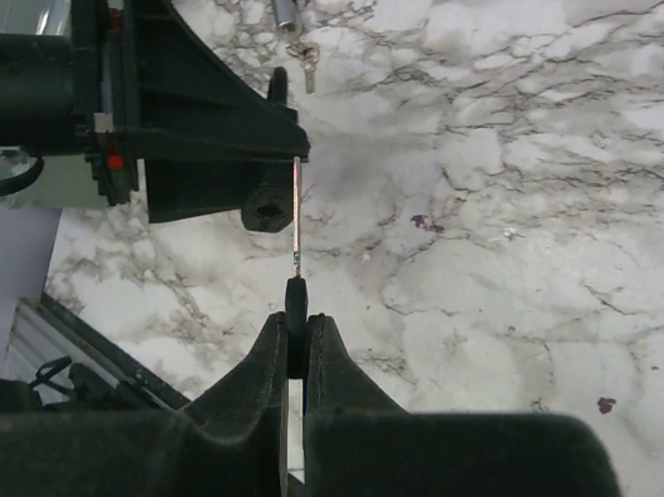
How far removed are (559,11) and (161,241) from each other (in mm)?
396

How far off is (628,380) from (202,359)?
13.16 inches

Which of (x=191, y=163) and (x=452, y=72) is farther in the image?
(x=452, y=72)

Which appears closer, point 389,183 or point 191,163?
point 191,163

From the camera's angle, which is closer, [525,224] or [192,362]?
[525,224]

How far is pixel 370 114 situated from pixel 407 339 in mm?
164

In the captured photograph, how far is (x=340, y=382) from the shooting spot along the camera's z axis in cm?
9.2

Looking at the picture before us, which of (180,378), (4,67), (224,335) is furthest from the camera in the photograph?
(180,378)

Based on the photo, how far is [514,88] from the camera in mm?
302

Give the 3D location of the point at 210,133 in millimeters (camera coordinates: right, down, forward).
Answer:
(-55, -52, 222)

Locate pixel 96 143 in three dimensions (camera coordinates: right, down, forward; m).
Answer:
(-0.100, -0.044, 0.207)

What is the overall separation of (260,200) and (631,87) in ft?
0.677

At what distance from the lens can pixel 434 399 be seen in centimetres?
30.7

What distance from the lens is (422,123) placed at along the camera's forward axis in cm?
33.7

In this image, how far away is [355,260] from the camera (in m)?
0.356

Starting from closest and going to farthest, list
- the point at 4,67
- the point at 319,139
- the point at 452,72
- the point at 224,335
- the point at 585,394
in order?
the point at 4,67 → the point at 585,394 → the point at 452,72 → the point at 319,139 → the point at 224,335

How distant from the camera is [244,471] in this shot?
6.0 cm

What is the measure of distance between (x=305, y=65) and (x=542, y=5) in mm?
186

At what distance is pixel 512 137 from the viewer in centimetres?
29.9

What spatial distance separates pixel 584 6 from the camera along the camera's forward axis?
28.3 centimetres

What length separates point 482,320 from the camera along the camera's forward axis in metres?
0.296

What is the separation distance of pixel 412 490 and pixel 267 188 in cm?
21.2

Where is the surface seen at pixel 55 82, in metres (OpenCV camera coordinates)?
(-0.122, -0.073, 0.216)
